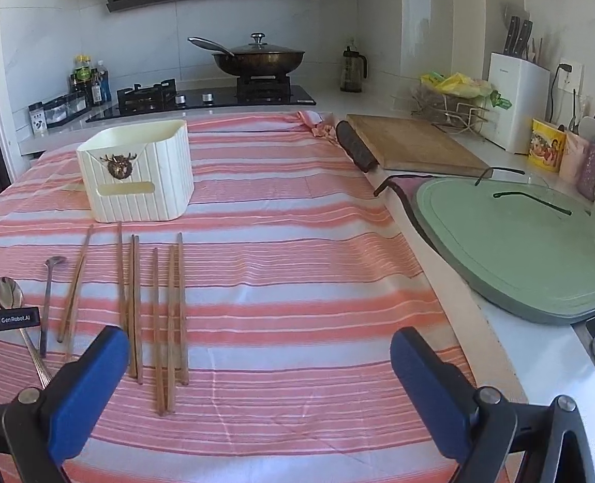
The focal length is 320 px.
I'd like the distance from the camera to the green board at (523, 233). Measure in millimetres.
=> The depth is 317 mm.
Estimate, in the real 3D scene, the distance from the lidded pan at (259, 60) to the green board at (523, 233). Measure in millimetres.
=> About 877 mm apart.
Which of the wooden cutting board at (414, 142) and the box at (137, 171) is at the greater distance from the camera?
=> The wooden cutting board is the more distant one.
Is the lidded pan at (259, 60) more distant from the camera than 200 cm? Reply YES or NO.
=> NO
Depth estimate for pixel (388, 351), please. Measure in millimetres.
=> Roughly 274 mm from the viewpoint.
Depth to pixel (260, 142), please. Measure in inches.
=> 28.9 in from the camera.
